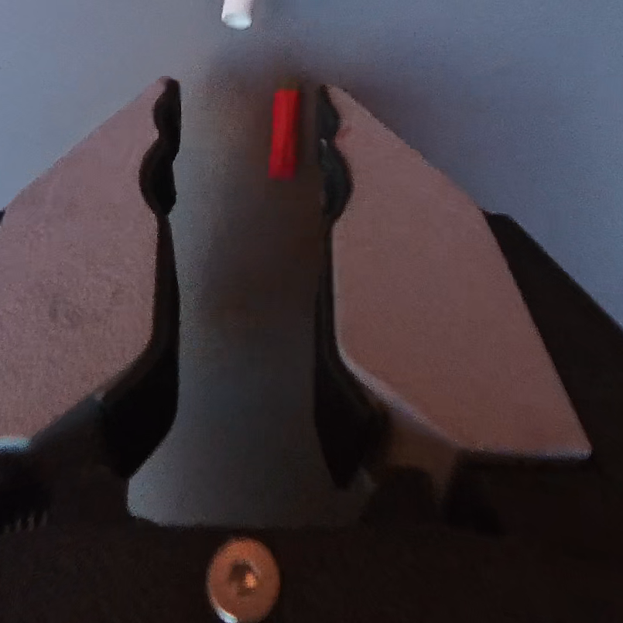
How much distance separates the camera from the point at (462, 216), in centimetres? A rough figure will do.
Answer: Approx. 10 centimetres.
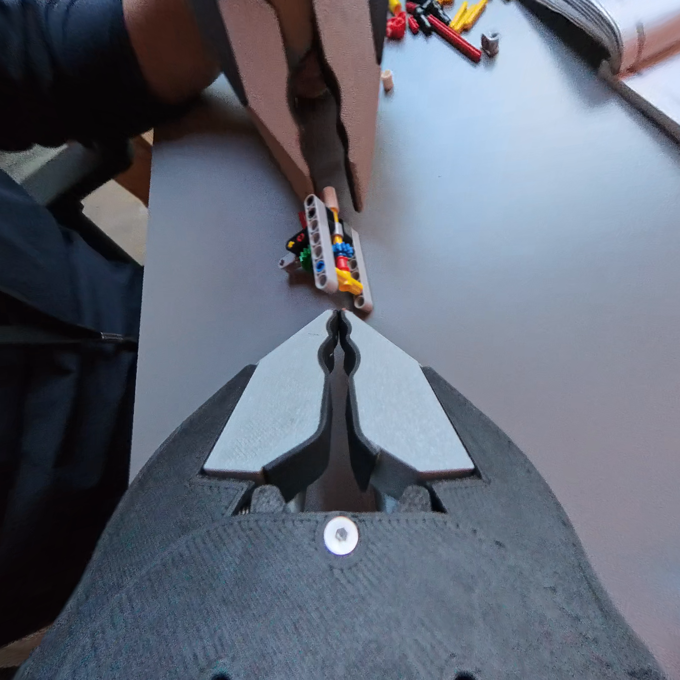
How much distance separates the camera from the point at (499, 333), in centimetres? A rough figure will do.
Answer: Approx. 14 centimetres.
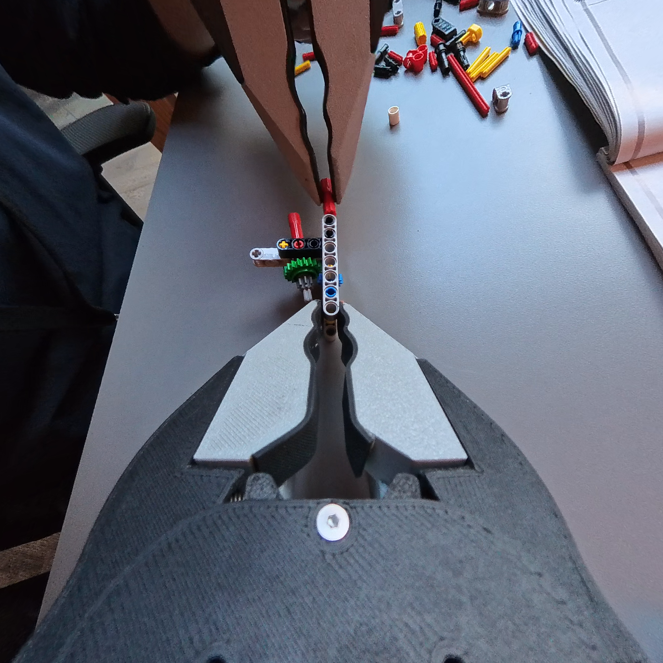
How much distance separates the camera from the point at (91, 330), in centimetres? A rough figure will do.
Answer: Approx. 26 centimetres.
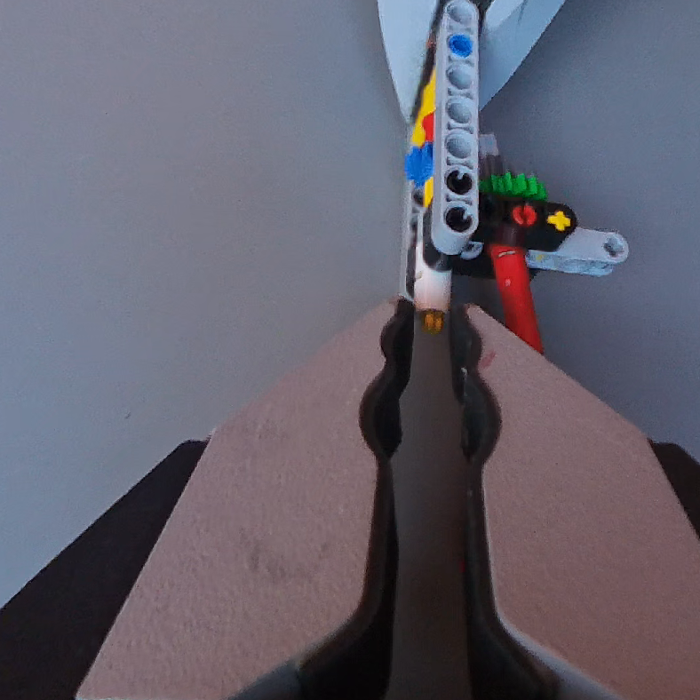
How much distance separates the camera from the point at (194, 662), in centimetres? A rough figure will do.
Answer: Approx. 7 centimetres.
